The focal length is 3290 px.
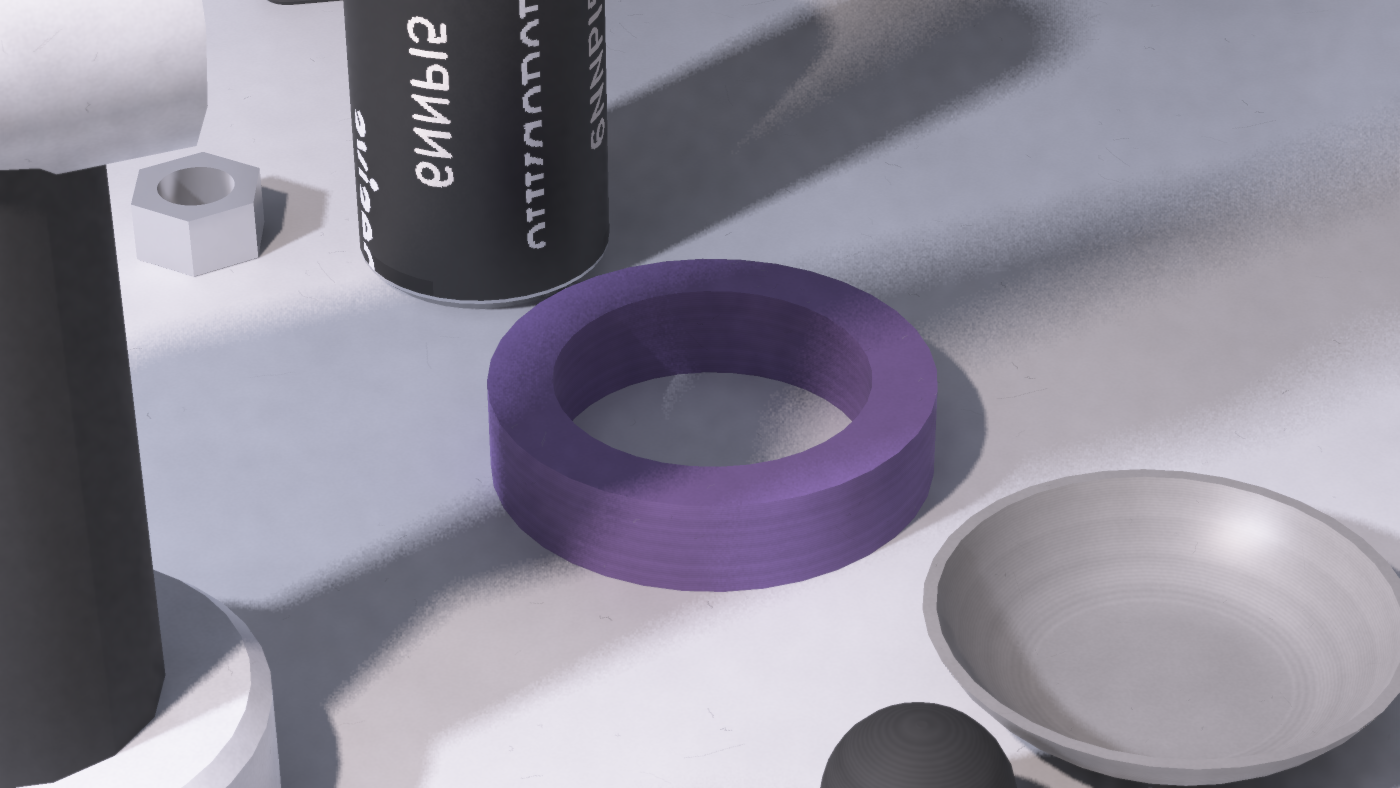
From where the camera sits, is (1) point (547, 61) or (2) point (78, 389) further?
(1) point (547, 61)

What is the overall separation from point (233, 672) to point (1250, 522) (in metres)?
0.232

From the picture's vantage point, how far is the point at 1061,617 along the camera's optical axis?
0.734m

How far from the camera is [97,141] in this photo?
0.571 m

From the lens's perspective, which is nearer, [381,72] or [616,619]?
[616,619]

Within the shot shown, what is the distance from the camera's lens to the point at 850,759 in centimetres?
64.8

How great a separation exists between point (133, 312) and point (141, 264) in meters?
0.024

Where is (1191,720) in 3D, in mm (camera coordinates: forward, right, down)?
(704, 105, 70)

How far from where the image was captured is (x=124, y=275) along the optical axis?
2.837 ft

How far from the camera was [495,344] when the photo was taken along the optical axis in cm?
83.6

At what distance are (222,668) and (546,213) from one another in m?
0.204

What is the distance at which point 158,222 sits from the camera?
33.85 inches

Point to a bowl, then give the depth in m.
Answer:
[1167,624], 0.732 m

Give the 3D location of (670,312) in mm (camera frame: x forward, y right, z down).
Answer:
(814, -7, -20)

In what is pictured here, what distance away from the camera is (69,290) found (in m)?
0.592

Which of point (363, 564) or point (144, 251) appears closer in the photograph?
point (363, 564)

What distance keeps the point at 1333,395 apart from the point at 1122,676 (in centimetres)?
13.4

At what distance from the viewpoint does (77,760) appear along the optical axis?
25.25 inches
